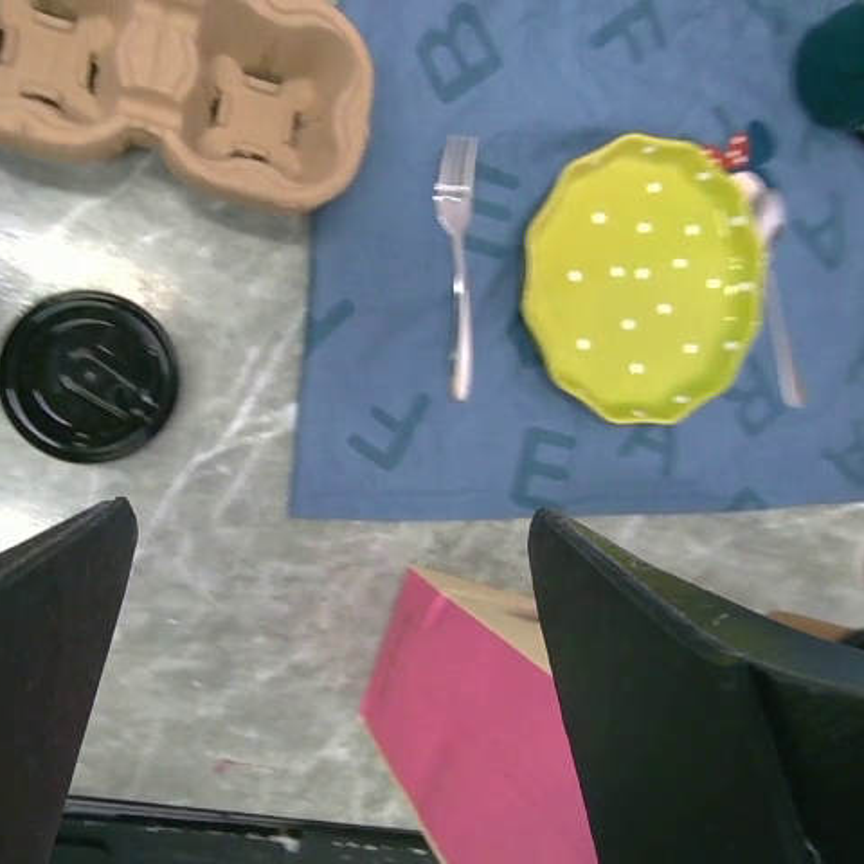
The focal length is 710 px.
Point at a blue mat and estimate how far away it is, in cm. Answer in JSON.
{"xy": [378, 450], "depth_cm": 45.2}
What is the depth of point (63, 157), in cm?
34.1
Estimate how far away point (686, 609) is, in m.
0.090
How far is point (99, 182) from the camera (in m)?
0.395
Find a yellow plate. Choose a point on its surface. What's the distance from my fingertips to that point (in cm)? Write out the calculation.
Where the fingertips would meet: pixel (329, 520), depth ≈ 14.9 cm
Yellow plate: pixel (643, 276), depth ≈ 49.3 cm
Ahead = object depth - fingertip depth = 49.3 - 14.9 = 34.4 cm
Right of the fingertips ≈ 20.7 cm
Down from the fingertips ≈ -13.0 cm
Total distance = √(ahead² + right² + down²) = √(34.4² + 20.7² + (-13.0)²) = 42.2 cm
